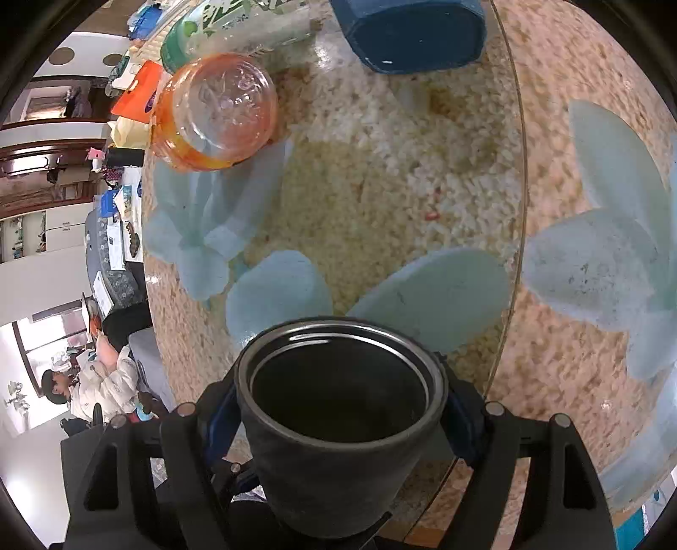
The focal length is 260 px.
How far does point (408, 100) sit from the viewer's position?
0.071 m

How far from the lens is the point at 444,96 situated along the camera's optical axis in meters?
0.065

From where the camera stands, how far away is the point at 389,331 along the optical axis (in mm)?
92

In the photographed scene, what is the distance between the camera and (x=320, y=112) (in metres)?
0.085

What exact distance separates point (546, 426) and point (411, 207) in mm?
91

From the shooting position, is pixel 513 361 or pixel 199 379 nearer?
pixel 513 361

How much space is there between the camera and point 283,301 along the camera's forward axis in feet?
0.367

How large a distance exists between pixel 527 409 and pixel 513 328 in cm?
3.7

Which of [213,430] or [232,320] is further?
[232,320]

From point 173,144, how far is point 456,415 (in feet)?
0.435

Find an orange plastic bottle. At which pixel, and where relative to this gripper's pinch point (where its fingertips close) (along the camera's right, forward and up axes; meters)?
(213, 112), offset (-0.044, -0.063, 0.094)

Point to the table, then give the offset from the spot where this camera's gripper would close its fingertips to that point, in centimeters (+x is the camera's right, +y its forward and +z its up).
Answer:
(423,202), offset (2.5, -5.1, 6.3)

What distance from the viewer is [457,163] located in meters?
0.071

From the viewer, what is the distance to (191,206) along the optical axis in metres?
0.126

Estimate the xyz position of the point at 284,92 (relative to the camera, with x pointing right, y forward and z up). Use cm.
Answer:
(-2.5, 8.8, 8.3)

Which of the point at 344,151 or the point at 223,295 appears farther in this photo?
the point at 223,295

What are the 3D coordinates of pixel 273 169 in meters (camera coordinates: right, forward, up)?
(-0.028, 0.099, 0.049)

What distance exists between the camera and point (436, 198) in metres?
0.077

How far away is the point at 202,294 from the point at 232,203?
0.195ft

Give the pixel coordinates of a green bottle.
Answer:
(237, 29)

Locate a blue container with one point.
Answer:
(417, 31)
